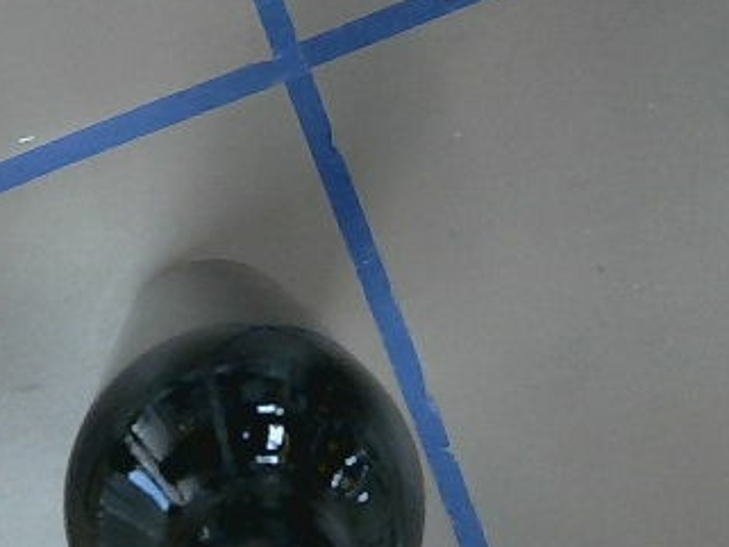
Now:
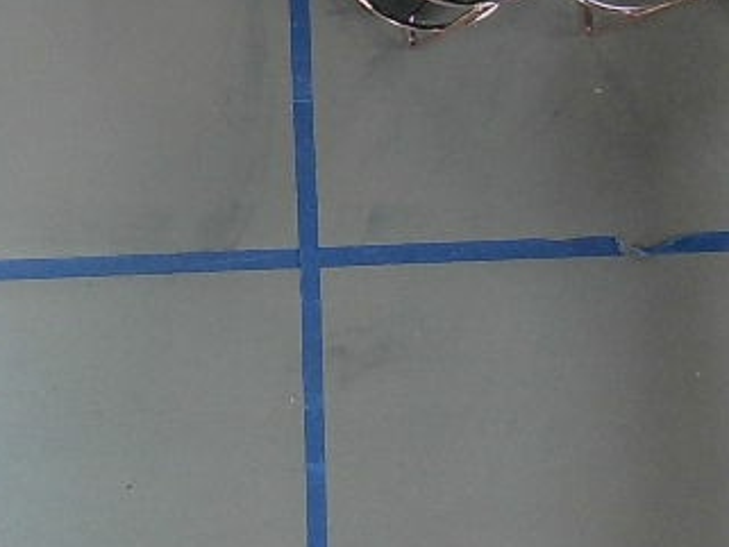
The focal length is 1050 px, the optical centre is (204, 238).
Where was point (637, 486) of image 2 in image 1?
out of view
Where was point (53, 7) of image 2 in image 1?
out of view
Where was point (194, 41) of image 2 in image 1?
out of view
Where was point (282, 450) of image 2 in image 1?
out of view
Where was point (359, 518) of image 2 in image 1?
out of view
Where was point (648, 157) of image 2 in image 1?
out of view
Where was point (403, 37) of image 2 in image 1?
out of view
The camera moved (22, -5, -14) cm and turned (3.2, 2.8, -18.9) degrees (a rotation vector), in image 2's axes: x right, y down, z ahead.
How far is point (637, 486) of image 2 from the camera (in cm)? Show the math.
Match in image 1: out of view, so can't triangulate
Depth by eye ≈ 52.2 cm
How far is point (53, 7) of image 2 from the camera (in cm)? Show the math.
Match in image 1: out of view, so can't triangulate
Depth by eye ≈ 50.8 cm
